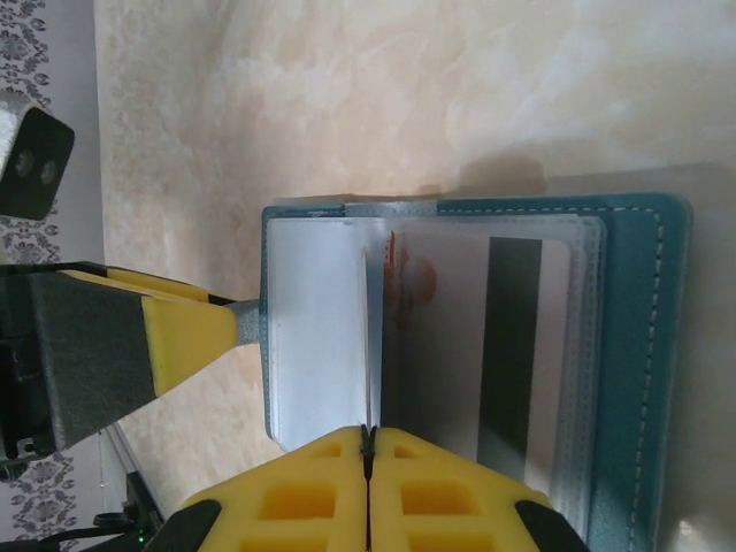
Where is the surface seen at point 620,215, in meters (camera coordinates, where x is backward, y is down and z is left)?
(-0.086, -0.013, -0.048)

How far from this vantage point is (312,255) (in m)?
0.159

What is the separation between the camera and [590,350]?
9.0 cm

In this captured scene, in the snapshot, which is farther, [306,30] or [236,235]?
[236,235]

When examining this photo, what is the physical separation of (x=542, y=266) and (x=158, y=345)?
0.126 metres

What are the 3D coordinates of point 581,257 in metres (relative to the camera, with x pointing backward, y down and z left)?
(-0.090, -0.005, -0.043)

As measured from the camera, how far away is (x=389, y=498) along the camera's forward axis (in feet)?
0.210

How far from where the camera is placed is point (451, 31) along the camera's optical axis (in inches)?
4.67

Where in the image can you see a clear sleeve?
[368, 345]

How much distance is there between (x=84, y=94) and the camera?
0.559 meters

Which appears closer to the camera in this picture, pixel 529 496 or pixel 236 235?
pixel 529 496

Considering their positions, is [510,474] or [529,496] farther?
[510,474]

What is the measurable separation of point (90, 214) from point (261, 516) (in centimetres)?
64.0

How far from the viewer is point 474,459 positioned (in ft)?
0.363

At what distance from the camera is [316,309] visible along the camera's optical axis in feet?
0.518

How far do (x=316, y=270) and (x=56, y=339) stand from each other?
87 millimetres

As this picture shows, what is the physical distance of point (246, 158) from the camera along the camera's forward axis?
0.711 feet

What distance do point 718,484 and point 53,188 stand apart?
23.9 centimetres
